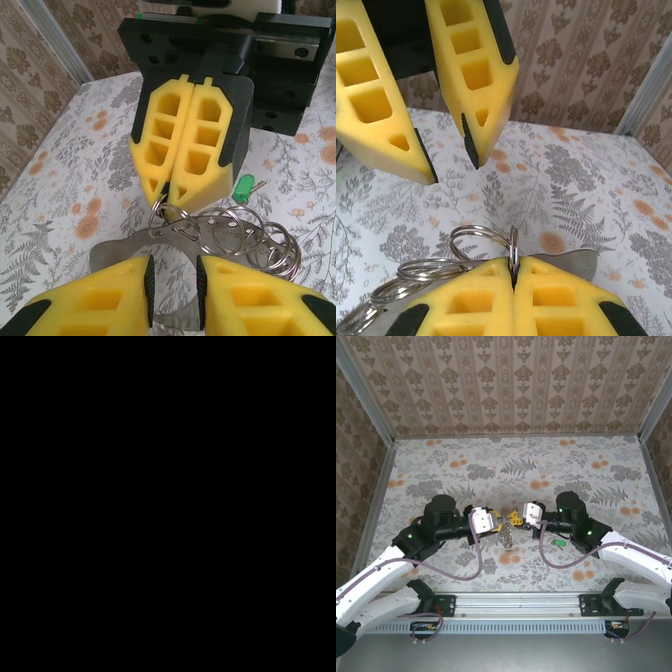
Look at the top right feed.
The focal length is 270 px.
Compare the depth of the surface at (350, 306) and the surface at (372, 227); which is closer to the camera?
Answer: surface at (350, 306)
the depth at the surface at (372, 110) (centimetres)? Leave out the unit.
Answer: 9.5
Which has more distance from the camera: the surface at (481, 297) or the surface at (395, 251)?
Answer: surface at (395, 251)
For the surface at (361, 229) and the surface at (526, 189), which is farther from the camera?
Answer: surface at (526, 189)
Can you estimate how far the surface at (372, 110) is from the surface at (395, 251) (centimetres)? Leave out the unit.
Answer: 28.4
